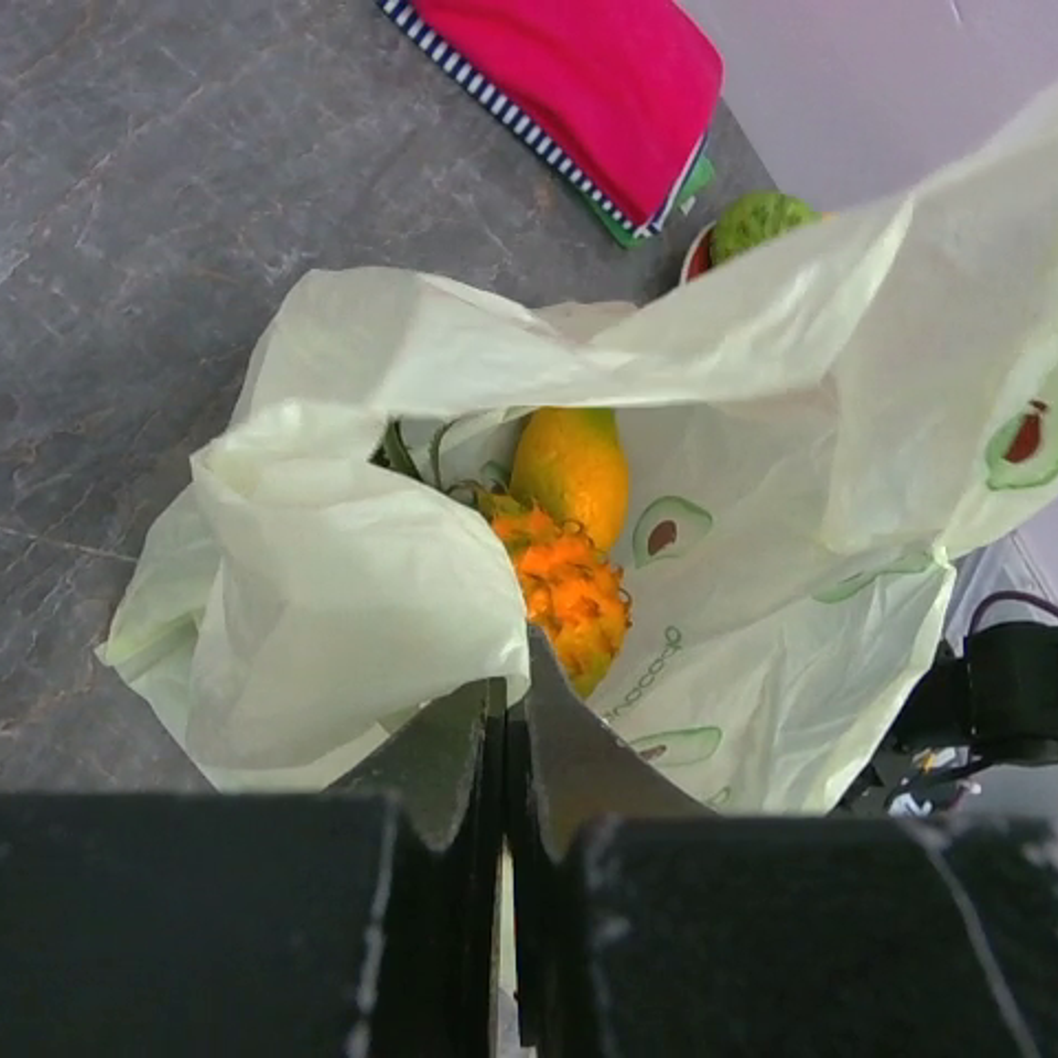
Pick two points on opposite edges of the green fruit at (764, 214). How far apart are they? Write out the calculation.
Real span ~ 6.1 cm
Opposite edges: (712, 238), (799, 199)
Span in the image = sqrt((799 - 712)**2 + (238 - 199)**2) = 95 px
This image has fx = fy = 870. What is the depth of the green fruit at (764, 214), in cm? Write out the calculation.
Depth = focal length * real span / span in the image = 870 * 6.1 / 95 = 55.9 cm
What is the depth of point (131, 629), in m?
0.35
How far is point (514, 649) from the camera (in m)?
0.13
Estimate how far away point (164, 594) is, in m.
0.35
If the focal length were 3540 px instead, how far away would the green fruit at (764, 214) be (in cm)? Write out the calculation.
Depth = focal length * real span / span in the image = 3540 * 6.1 / 95 = 227.3 cm
